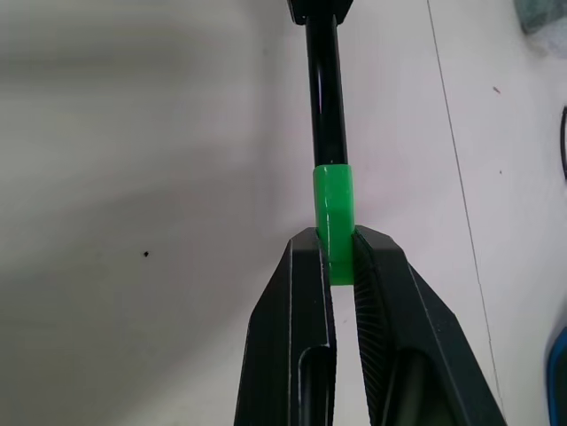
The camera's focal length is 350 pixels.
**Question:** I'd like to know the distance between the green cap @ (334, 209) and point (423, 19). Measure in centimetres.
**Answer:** 20.9 centimetres

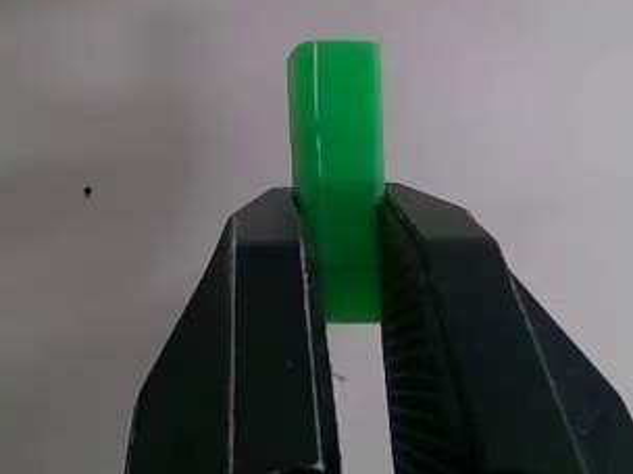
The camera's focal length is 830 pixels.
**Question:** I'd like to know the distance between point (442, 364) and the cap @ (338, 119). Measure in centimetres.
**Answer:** 3.6 centimetres

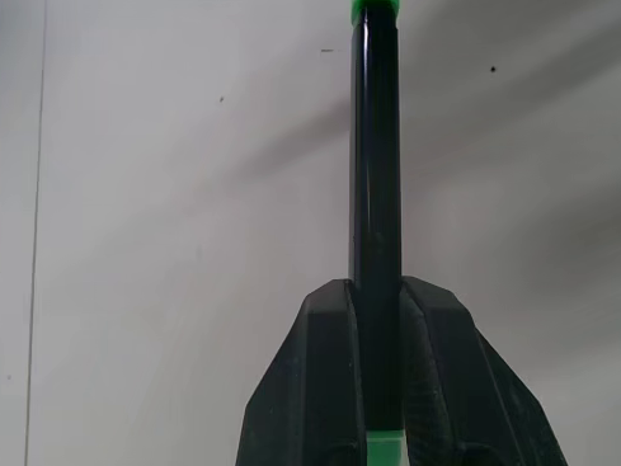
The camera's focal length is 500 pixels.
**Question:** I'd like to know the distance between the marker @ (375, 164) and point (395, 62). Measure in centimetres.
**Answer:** 2.5 centimetres

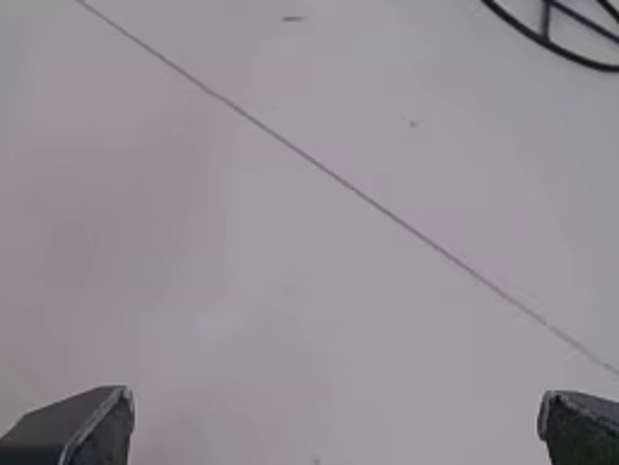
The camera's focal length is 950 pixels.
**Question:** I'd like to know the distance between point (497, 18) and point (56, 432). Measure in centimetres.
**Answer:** 49.7 centimetres

